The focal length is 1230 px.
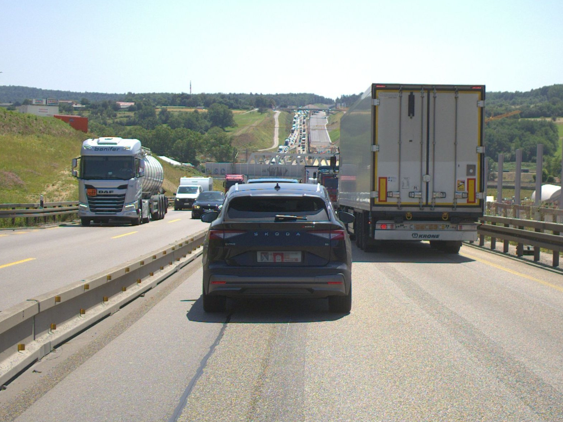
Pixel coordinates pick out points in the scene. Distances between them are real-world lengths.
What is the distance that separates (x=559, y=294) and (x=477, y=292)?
1280 millimetres

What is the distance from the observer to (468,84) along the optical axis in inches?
1088

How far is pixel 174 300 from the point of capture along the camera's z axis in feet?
55.8

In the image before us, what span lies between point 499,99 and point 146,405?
2017cm

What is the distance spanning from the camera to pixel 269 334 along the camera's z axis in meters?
13.2

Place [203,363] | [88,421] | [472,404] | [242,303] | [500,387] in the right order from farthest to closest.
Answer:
[242,303] → [203,363] → [500,387] → [472,404] → [88,421]

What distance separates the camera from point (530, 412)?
8.59 m

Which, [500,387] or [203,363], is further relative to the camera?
[203,363]

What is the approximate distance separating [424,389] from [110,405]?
2.45 meters

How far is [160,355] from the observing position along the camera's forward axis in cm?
1144

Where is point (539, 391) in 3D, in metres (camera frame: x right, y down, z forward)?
(1.99, 1.38, 9.50)

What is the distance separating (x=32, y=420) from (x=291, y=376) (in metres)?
2.65

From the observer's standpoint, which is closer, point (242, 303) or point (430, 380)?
point (430, 380)

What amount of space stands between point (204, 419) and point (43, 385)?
1.97m

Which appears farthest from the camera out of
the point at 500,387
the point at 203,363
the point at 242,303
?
the point at 242,303

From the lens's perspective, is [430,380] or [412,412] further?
[430,380]

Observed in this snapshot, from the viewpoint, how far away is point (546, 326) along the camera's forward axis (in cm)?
1422

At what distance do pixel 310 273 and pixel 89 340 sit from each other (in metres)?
2.68

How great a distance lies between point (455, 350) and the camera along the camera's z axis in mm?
12025

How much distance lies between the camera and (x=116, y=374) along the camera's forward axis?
10.2m

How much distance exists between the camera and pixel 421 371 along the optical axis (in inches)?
416

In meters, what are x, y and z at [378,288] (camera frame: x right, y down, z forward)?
(1.53, 1.22, 19.52)

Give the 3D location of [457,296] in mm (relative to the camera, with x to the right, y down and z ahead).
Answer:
(2598, 1252, 18184)
